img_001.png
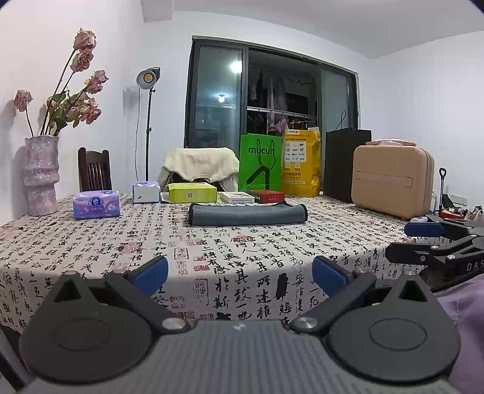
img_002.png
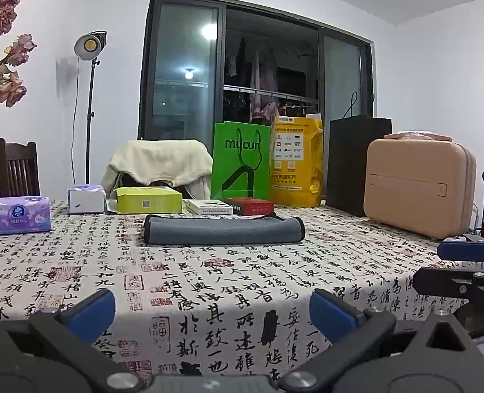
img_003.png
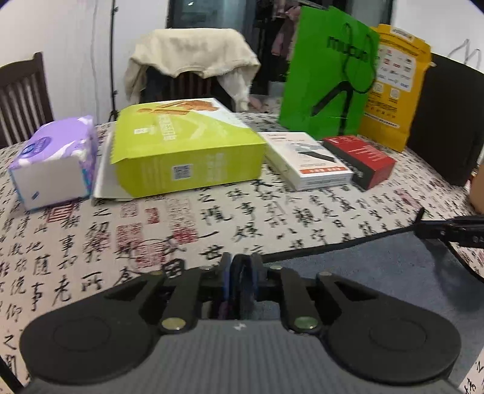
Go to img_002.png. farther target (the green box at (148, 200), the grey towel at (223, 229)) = The green box.
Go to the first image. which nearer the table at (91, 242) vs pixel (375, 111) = The table at (91, 242).
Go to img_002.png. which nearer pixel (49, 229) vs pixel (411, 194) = Pixel (49, 229).
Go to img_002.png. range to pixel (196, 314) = 289 millimeters.
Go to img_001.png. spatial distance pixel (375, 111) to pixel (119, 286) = 3749 millimeters.
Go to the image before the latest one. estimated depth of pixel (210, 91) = 2496 millimeters.
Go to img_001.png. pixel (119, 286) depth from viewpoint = 75 millimeters.
